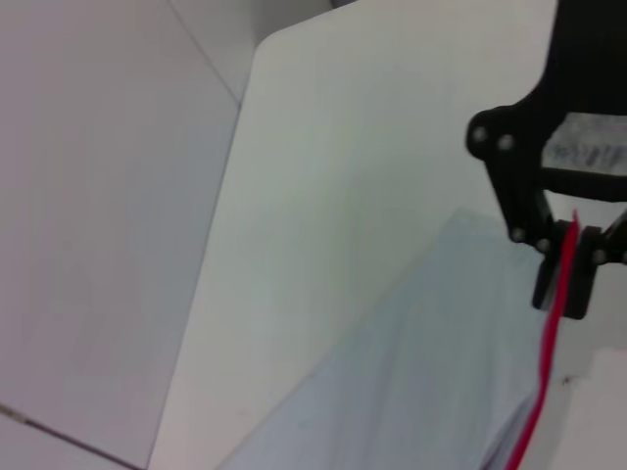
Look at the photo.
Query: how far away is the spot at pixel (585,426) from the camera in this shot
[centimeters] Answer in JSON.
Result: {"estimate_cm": 33.2}
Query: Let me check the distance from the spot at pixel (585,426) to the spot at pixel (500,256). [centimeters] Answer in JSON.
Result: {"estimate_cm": 12.6}
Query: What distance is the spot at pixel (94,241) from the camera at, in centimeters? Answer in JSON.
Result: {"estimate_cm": 45.5}
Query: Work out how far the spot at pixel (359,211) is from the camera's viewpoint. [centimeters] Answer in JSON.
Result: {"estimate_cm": 50.9}
